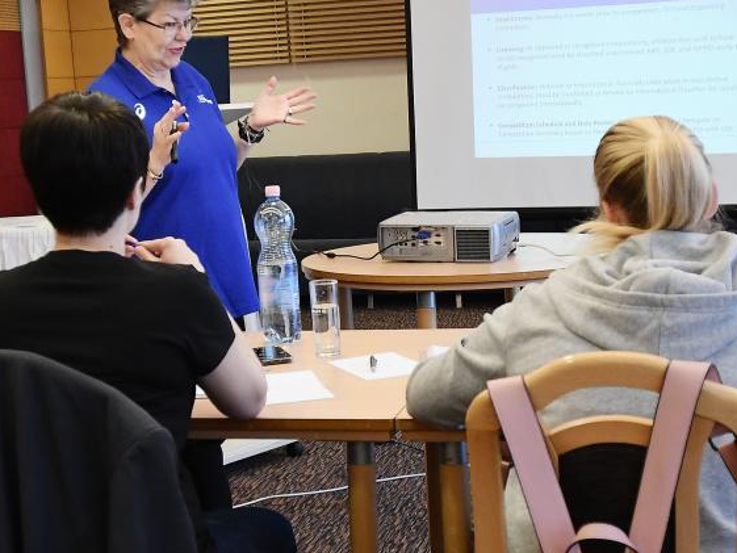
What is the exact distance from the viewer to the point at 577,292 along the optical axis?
4.85ft

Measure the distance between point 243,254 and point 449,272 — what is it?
604mm

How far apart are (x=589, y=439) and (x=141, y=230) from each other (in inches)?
73.0

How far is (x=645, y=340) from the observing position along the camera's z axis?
1.41 metres

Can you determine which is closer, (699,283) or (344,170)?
(699,283)

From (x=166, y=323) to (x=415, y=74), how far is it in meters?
3.22

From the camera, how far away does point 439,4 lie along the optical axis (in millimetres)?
4663

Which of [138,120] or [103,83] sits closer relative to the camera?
[138,120]

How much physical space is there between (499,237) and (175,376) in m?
1.92

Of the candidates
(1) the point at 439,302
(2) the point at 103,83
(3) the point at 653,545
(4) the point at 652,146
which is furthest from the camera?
(1) the point at 439,302

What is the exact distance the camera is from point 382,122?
7.63 m

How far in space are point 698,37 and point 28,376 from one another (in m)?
3.57

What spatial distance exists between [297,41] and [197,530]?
243 inches

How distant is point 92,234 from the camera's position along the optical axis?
5.60ft

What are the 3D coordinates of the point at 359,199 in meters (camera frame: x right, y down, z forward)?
(-0.05, -0.47, 7.14)

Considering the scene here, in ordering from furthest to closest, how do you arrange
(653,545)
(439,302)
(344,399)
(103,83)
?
(439,302) → (103,83) → (344,399) → (653,545)

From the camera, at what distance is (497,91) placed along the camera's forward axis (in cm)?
463

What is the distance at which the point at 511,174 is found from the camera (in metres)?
4.69

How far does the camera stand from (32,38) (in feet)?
26.2

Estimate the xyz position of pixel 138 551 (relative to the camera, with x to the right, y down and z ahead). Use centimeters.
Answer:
(-28, 33, 141)

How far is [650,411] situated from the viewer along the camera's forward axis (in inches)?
54.9

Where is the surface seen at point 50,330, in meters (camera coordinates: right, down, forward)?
(-0.43, 0.07, 1.63)

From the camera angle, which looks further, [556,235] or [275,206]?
[556,235]
